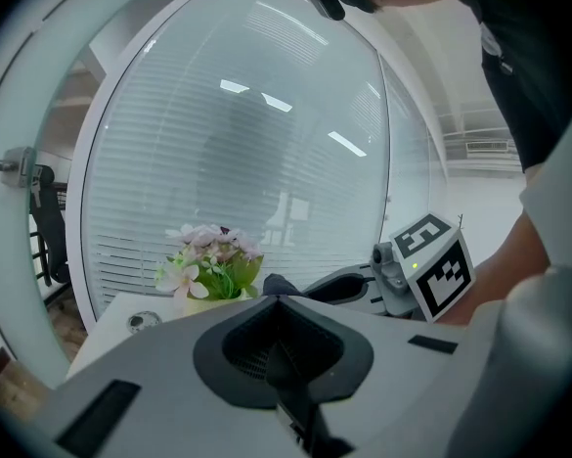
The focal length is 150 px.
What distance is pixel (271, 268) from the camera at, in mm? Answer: 427 mm
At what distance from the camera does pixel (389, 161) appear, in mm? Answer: 665 mm
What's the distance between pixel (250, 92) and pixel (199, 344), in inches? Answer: 19 in
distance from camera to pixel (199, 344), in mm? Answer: 46 mm
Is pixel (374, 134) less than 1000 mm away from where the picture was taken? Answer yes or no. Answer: Yes
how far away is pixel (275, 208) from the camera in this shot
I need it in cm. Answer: 40 cm
